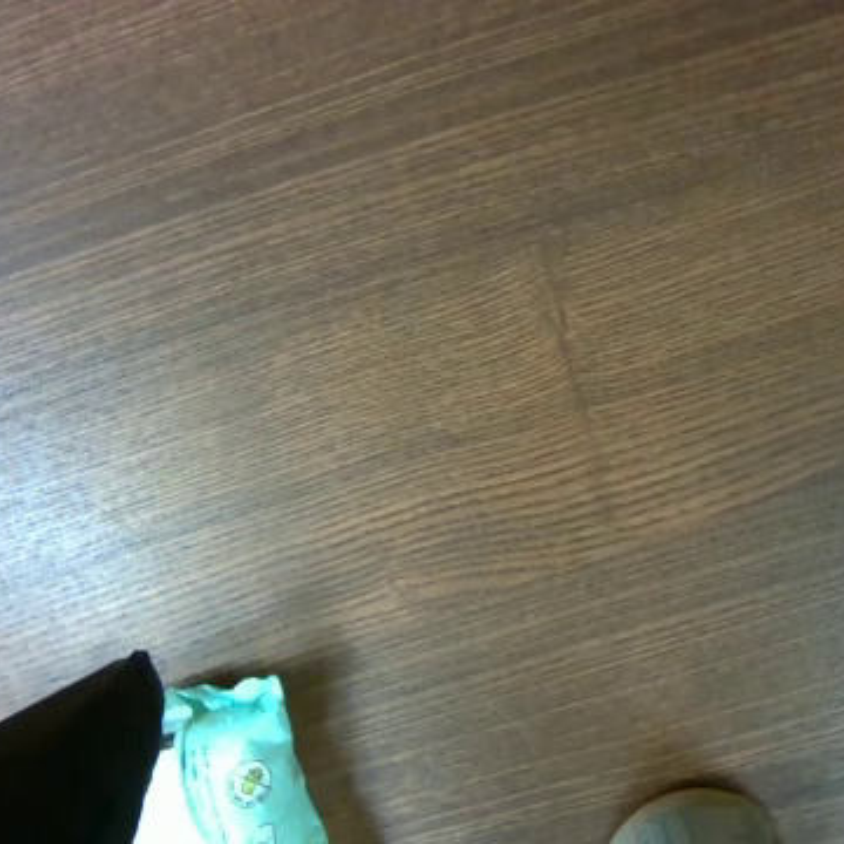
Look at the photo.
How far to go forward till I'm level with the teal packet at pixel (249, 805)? 0.078 metres
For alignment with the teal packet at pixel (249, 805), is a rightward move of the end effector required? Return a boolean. false
